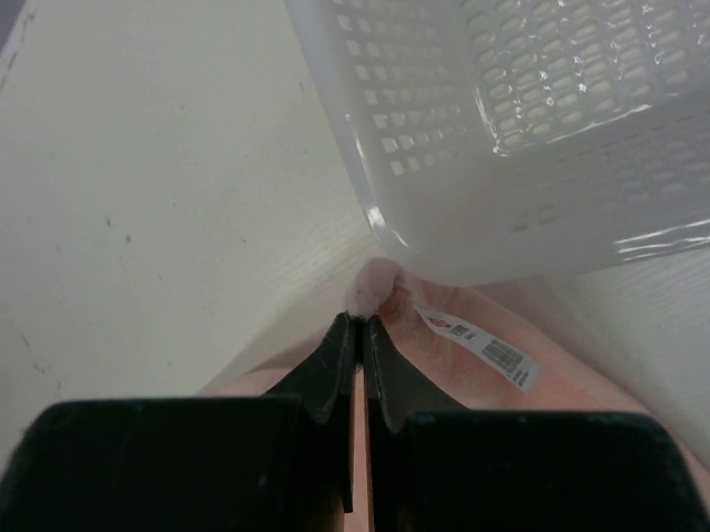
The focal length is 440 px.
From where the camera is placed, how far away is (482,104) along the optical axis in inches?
9.58

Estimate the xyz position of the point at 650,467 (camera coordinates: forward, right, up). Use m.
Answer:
(0.031, 0.021, -0.014)

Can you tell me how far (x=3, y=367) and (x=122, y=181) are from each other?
1.226 ft

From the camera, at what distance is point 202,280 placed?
1.219 feet

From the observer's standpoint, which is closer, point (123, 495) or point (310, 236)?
point (123, 495)

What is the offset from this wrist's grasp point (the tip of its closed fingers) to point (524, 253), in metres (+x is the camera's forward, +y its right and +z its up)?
(0.011, 0.060, 0.025)

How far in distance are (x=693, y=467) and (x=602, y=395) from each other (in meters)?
0.075

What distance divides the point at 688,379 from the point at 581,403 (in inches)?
2.57

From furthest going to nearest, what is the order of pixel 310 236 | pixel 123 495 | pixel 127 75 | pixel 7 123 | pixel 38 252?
pixel 38 252
pixel 7 123
pixel 127 75
pixel 310 236
pixel 123 495

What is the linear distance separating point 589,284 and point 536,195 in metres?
0.085

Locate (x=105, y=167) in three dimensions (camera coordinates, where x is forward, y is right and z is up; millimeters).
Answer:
(381, -228, 93)

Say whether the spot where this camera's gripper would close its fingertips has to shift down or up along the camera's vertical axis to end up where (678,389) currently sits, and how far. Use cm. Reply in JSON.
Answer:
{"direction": "down", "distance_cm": 4.8}

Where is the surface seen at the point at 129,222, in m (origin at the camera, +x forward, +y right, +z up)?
(0.388, -0.210, 0.045)

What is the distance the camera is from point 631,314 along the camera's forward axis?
244 millimetres

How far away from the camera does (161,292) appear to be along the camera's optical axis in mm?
396

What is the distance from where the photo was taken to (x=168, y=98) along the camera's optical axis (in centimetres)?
33.3

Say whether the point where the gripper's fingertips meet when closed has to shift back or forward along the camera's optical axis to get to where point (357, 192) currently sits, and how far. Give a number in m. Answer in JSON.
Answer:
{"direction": "forward", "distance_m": 0.028}

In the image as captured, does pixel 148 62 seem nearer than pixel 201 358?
Yes

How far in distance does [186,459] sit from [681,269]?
26.8cm

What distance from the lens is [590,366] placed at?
0.856ft

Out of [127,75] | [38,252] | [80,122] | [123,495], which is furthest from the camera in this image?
[38,252]

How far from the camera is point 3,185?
0.449m

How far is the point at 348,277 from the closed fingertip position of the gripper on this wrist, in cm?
16.3

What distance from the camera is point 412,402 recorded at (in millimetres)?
79

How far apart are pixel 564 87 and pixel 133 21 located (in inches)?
12.22

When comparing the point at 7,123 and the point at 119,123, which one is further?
the point at 7,123

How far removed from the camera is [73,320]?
0.466 m
